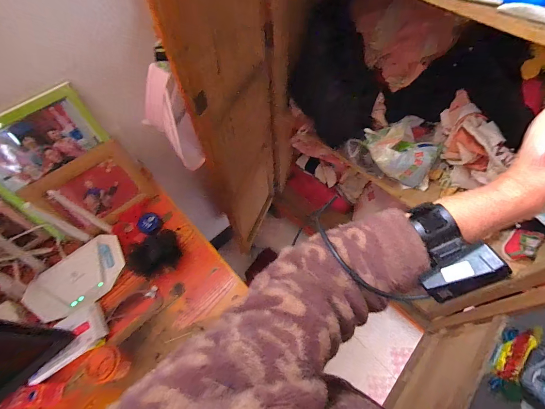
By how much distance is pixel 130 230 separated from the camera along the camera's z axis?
0.66m

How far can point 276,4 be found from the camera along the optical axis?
701mm

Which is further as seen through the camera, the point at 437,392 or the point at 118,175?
the point at 437,392

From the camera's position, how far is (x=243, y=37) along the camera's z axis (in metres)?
0.68

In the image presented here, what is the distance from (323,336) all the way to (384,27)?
87.9 centimetres

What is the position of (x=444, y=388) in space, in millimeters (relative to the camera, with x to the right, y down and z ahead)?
(466, 499, 756)

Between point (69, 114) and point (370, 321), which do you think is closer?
point (69, 114)

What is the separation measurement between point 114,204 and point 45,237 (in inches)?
6.39

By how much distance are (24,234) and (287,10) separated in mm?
833

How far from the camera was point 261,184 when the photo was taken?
1221mm

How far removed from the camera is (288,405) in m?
0.19

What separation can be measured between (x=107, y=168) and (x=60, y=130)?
0.11 meters

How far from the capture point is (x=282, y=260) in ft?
0.98

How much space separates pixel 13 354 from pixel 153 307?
0.22 meters

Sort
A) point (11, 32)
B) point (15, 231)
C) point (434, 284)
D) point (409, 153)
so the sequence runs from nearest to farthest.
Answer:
point (434, 284) < point (11, 32) < point (15, 231) < point (409, 153)

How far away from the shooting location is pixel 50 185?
23.40 inches

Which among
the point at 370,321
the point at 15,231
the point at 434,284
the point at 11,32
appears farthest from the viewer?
the point at 370,321

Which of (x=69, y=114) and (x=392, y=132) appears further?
(x=392, y=132)

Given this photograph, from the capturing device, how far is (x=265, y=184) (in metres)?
1.23

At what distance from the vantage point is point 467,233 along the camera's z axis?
0.896 feet

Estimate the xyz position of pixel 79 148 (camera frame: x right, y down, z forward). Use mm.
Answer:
(-418, -122, 606)

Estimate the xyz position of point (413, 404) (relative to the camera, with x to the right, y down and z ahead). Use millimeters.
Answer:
(415, 587, 821)

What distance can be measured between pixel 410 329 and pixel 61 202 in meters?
1.34
